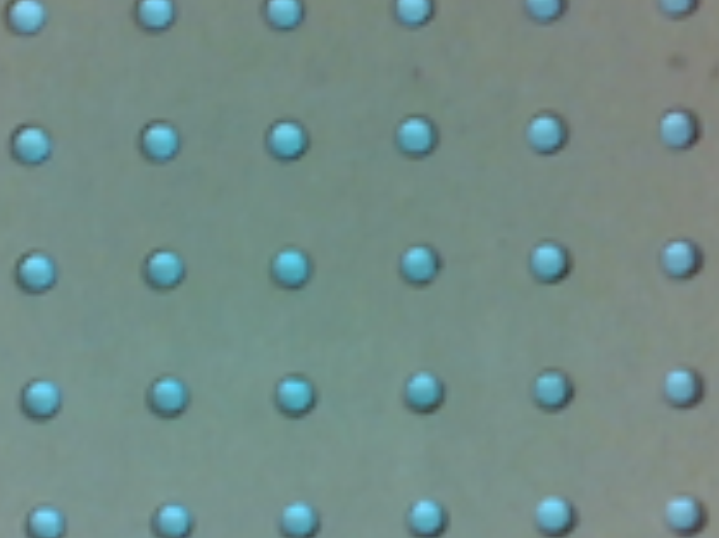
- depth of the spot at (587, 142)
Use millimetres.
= 309
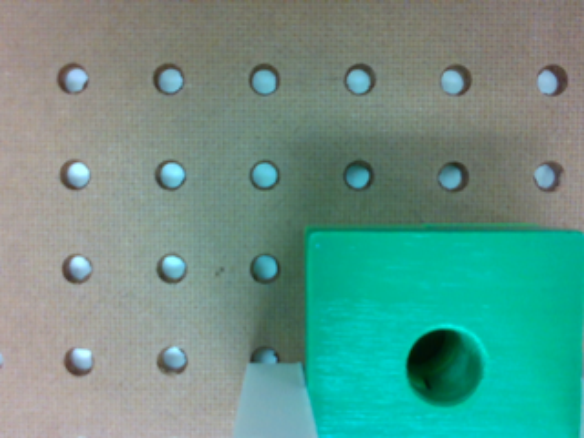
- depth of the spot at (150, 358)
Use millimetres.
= 149
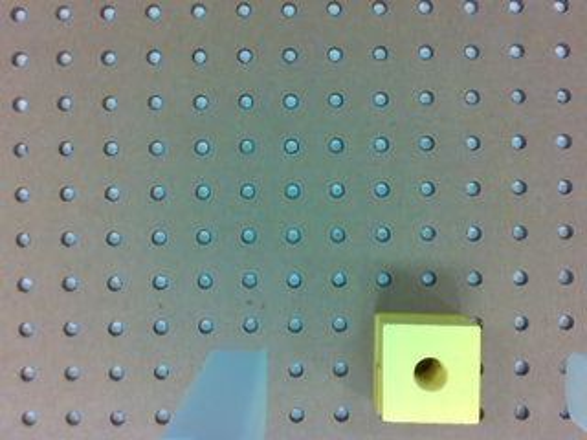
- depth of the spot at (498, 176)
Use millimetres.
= 377
